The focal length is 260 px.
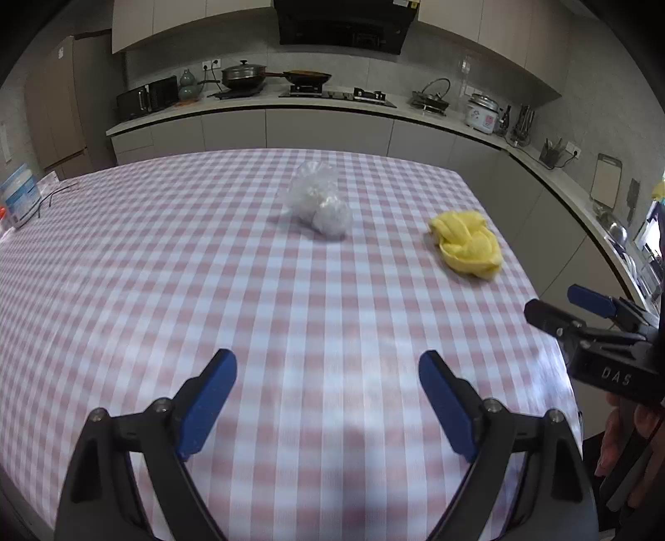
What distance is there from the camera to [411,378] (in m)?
0.18

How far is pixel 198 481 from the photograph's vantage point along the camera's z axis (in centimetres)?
11.6

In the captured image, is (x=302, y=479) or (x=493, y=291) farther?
(x=493, y=291)

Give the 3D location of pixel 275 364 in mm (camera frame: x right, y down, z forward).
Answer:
(-38, 62, 182)

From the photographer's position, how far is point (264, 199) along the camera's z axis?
32.6 cm

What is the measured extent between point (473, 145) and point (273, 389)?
73.40 inches

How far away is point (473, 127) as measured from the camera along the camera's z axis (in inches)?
51.79

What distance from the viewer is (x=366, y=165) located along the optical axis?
42.6cm

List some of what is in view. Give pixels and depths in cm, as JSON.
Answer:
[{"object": "checked table", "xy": [166, 271], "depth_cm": 23.3}]

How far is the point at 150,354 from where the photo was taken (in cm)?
17.3

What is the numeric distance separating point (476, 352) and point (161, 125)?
6.589 feet

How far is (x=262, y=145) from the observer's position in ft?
4.73

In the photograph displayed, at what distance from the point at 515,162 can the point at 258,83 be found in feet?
6.09

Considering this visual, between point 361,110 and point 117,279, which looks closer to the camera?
point 117,279

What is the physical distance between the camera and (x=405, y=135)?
1353 millimetres

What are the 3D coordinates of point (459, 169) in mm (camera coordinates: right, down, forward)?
(958, -811, 1486)

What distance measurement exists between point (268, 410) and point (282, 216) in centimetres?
22.3

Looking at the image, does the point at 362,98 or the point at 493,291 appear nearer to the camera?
the point at 493,291
